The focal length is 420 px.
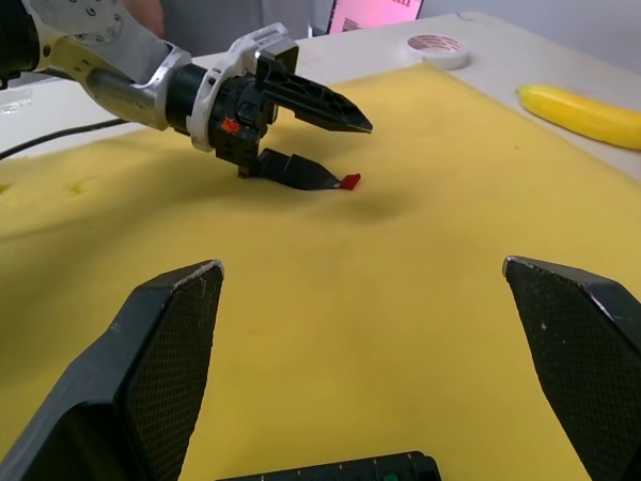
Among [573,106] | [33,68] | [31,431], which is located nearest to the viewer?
[31,431]

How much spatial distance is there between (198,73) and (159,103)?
0.035 m

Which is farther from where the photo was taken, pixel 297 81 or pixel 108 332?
pixel 297 81

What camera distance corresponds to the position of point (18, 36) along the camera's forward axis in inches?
9.44

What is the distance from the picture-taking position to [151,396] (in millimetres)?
64

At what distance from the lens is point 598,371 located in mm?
69

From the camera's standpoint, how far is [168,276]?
0.087m

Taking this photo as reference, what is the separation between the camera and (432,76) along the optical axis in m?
0.555

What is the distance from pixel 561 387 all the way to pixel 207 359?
73mm

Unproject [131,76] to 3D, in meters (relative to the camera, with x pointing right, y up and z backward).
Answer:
(-0.132, 0.115, -0.290)

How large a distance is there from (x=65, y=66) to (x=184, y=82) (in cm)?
7.8

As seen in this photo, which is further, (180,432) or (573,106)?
(573,106)

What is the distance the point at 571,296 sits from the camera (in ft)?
0.252

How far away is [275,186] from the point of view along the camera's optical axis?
357 millimetres

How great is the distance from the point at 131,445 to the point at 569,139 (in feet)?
1.719

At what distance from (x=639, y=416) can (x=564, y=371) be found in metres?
0.019

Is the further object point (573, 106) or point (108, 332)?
point (573, 106)

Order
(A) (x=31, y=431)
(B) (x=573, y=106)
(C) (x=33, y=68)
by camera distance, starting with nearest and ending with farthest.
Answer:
1. (A) (x=31, y=431)
2. (C) (x=33, y=68)
3. (B) (x=573, y=106)

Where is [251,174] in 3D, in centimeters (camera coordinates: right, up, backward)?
(-6.0, 5.7, -36.2)

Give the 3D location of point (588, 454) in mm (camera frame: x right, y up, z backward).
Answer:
(47, -38, -72)

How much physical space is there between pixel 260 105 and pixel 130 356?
0.258 metres

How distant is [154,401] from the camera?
2.53 inches

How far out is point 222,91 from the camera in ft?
0.967
